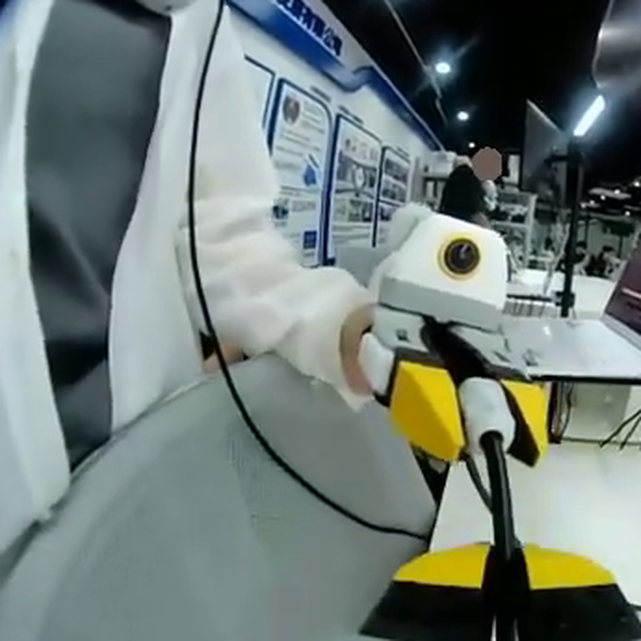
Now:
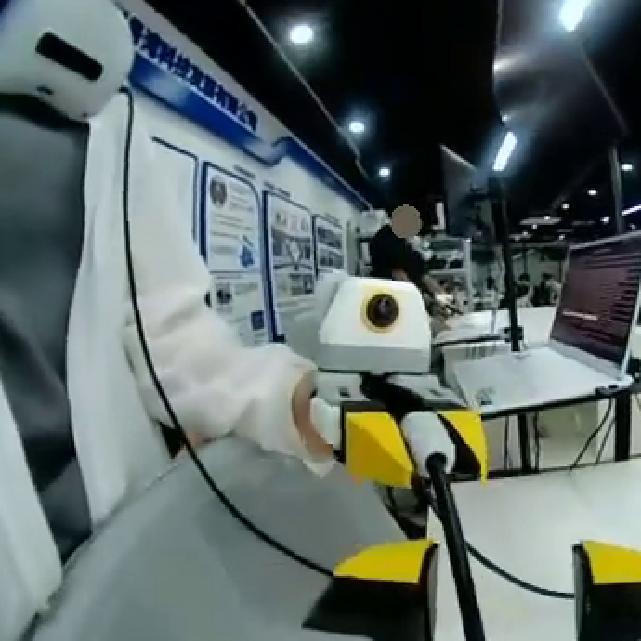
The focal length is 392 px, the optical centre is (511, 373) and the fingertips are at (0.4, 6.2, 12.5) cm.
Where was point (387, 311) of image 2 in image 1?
[466, 257]
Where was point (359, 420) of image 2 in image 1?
[413, 372]
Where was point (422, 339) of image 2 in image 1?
[497, 294]
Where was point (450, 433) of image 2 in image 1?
[511, 408]
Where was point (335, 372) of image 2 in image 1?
[395, 310]
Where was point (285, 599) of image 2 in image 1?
[300, 539]
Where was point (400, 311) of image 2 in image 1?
[480, 260]
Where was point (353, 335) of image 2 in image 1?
[424, 275]
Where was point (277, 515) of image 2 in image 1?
[303, 445]
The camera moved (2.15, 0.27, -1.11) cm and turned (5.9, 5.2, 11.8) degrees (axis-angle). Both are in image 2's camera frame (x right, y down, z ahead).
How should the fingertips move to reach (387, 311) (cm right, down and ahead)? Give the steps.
Same point in image 1: (466, 257)
Lens distortion: too large to triangulate
Estimated depth: about 24.9 cm
Right of the camera: about -8.2 cm
Down from the camera: about -4.1 cm
Offset = (right, down, depth) - fingertips = (-8.2, -4.1, 24.9) - (0.4, 6.2, 12.5) = (-8.6, -10.3, 12.4) cm
Between the fingers? no
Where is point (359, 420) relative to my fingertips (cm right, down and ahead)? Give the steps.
Same point in image 1: (413, 372)
Lens distortion: too large to triangulate
Estimated depth: about 16.3 cm
Right of the camera: about -6.7 cm
Down from the camera: about 2.1 cm
Offset = (right, down, depth) - fingertips = (-6.7, 2.1, 16.3) - (0.4, 6.2, 12.5) = (-7.1, -4.1, 3.8) cm
Between the fingers? no
